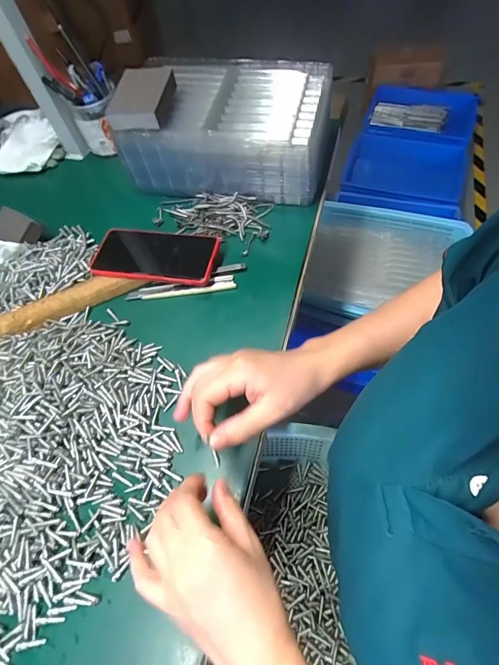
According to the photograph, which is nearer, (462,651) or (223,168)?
(462,651)

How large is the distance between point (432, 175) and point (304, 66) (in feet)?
2.98

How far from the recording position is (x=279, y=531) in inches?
17.42

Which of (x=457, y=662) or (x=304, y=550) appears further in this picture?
(x=304, y=550)

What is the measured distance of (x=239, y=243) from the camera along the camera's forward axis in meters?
0.50

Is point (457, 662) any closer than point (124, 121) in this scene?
Yes

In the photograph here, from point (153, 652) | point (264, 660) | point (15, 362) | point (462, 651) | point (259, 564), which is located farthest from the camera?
point (15, 362)

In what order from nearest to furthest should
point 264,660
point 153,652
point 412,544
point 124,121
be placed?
point 412,544 < point 264,660 < point 153,652 < point 124,121

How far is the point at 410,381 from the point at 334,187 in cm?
137.2

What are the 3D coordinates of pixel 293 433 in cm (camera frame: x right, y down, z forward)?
(5.5, 12.4, 45.5)

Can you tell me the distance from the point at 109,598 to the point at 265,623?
0.541 feet

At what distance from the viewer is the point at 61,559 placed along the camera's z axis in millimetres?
337

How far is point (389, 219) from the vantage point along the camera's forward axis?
0.84 meters

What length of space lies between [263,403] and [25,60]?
554 mm

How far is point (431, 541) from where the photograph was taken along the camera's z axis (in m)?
0.19

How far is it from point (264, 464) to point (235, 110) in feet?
1.52

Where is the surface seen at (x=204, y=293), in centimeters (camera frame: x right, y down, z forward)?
(-5.8, -5.0, 47.1)

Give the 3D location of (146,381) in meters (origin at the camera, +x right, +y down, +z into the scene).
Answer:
(-0.116, 0.055, 0.415)

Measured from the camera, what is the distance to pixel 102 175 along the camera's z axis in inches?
25.35

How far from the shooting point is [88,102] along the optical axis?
53.2 cm

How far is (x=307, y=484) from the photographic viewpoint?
47.7 cm

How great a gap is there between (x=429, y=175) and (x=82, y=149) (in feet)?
3.55

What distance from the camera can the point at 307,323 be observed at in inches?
34.00
